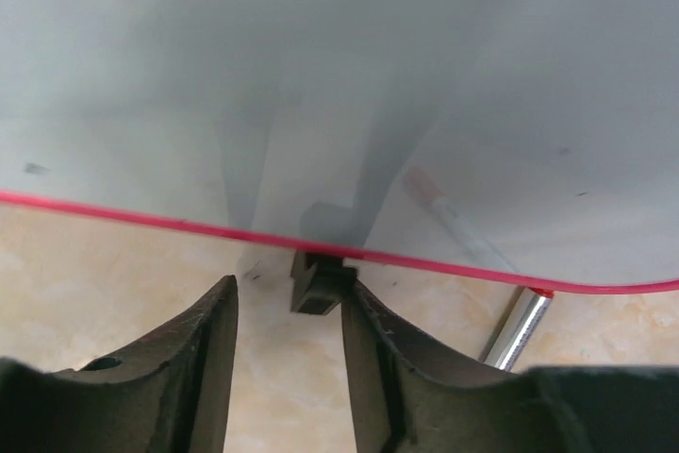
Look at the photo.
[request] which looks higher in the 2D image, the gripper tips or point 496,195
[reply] Point 496,195.
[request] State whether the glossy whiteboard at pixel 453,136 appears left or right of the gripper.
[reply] Right.
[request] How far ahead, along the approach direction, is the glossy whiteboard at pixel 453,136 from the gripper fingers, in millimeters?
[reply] Around 36 mm.
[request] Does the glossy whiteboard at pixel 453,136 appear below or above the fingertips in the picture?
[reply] Above.
